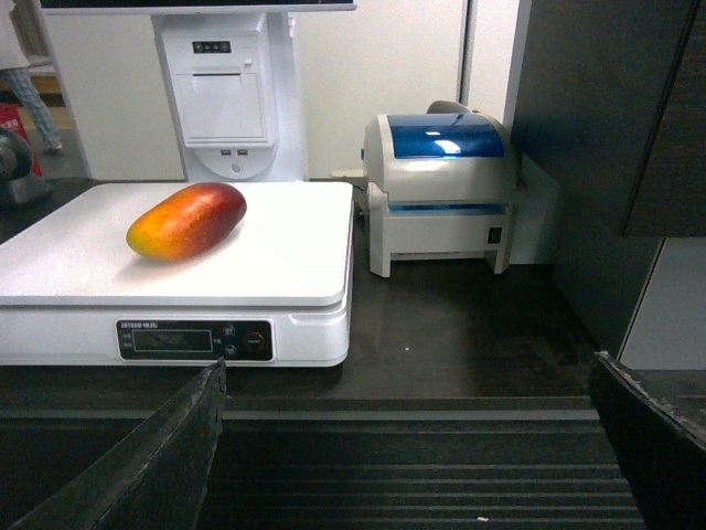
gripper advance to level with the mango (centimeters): 28
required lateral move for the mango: left
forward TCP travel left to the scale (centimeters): 23
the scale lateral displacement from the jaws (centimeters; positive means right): -7
